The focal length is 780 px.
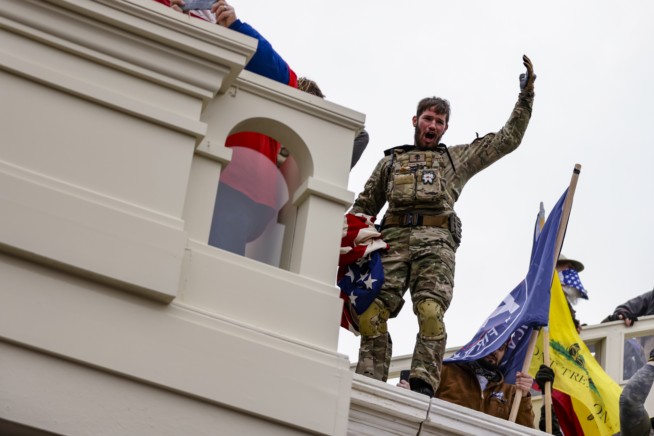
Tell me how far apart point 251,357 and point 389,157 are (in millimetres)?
2391

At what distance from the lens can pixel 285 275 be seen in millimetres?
4129

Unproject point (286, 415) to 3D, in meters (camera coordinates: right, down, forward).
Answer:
(-0.20, 0.97, 3.82)

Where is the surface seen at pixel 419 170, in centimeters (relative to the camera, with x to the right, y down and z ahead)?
(65, -33, 546)

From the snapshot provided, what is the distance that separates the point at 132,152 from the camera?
3912 millimetres

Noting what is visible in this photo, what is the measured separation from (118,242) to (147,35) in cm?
113

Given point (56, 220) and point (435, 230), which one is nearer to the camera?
point (56, 220)

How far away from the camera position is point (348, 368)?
13.5 feet

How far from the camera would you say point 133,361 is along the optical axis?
11.8 feet

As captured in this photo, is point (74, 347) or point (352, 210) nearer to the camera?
point (74, 347)

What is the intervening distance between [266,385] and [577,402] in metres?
4.07

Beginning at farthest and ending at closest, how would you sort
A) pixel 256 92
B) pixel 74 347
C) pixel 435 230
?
pixel 435 230 → pixel 256 92 → pixel 74 347

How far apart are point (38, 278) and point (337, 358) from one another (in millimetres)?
1538

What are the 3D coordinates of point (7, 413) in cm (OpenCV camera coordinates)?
(-136, 83, 332)

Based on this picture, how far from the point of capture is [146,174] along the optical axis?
3.90m

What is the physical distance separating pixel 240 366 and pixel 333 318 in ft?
2.02

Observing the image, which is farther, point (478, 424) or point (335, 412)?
point (478, 424)

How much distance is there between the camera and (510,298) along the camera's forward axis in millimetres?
6477

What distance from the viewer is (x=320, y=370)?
3.98 meters

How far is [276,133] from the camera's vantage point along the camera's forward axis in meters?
4.52

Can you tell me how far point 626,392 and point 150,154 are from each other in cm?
372

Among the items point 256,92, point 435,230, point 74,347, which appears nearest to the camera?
point 74,347

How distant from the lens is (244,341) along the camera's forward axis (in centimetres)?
384
